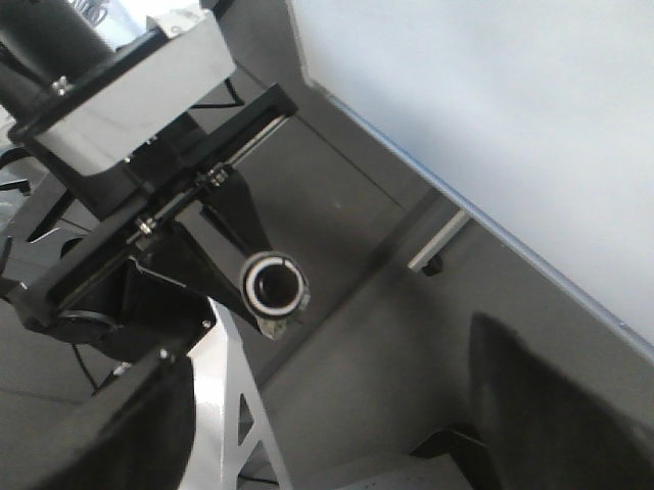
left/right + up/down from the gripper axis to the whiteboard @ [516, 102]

13.8 cm to the right / 3.0 cm up

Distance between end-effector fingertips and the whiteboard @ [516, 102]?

32.2 cm

